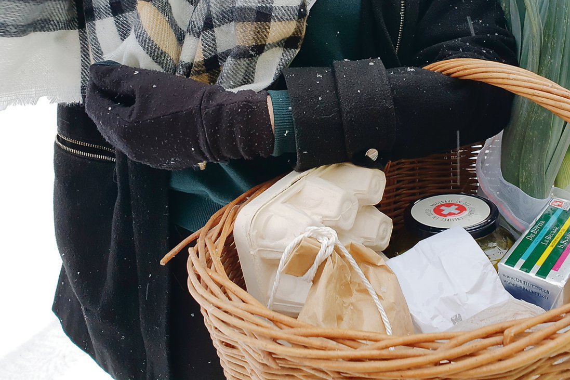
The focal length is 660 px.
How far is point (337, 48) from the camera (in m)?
0.67
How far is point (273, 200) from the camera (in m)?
0.55
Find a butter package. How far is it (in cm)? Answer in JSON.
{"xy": [554, 254], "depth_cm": 57.9}
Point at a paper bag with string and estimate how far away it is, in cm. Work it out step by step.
Position in the image: (346, 285)
Endpoints: (290, 245), (412, 331)
Span in the image = sqrt((412 - 290)^2 + (331 - 245)^2) = 149 px
Real span ≈ 11.8 cm
Distance from the camera = focal length * real span / span in the image = 660 * 11.8 / 149 = 52.3 cm
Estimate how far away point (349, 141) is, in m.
0.56
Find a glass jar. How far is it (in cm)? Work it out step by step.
Position in the image: (452, 217)
Endpoints: (404, 221), (512, 237)
Span in the image = sqrt((512 - 404)^2 + (237 - 221)^2) = 109 px
Real span ≈ 11.0 cm
Distance from the camera = focal length * real span / span in the image = 660 * 11.0 / 109 = 66.6 cm
